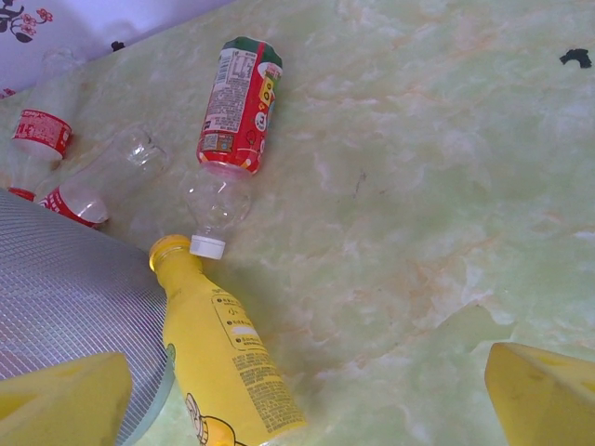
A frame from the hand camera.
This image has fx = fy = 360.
Along the optical axis, what's the offset from the surface at (424,429) to the surface at (5,171)?

35.1 cm.

What's the range from the camera to the surface at (271,292)?

31.7 cm.

Which object, the surface at (375,394) or the surface at (138,150), has more distance to the camera?

The surface at (138,150).

What depth would a depth sensor at the camera report for the surface at (241,247)?

34.6 cm.

does the surface at (185,203) exceed 60 cm in distance from the camera
(yes/no)

No.

For the log: distance between the surface at (241,247) and the surface at (5,171)?

50.5 cm.

So how far is the surface at (185,203) from the surface at (138,150)?

7.3 cm.

